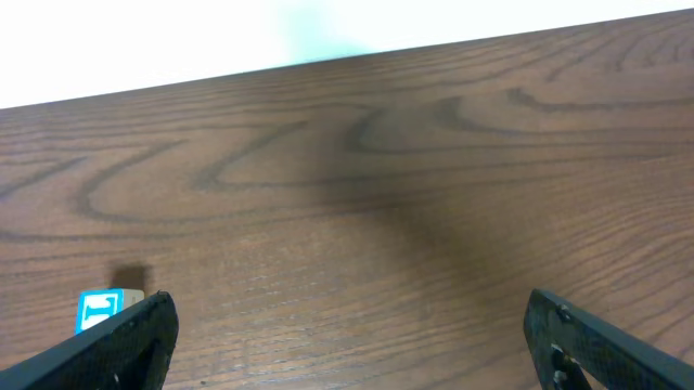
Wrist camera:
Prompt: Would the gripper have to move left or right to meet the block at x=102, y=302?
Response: left

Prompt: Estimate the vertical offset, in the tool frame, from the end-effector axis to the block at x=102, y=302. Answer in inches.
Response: Move the gripper 3.9 in down.

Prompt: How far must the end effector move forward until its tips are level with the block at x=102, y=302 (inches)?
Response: Looks like 4.6 in.

